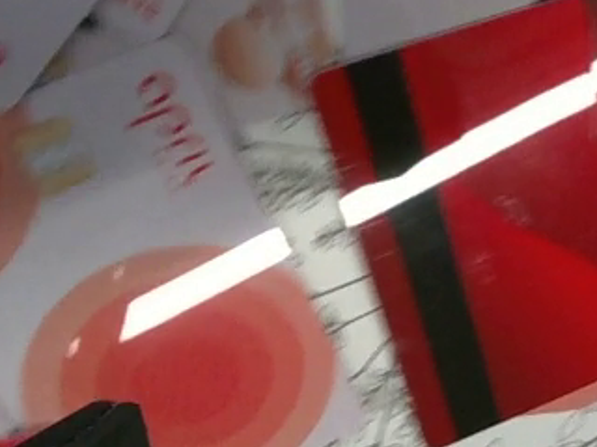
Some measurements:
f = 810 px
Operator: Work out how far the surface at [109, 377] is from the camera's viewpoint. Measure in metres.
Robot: 0.158 metres, roughly.
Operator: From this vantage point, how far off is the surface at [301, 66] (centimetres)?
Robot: 14.1 centimetres.
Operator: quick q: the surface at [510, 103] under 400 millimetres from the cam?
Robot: yes
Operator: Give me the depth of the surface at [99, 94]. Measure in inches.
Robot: Maybe 5.4 inches.
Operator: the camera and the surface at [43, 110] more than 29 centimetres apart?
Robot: no
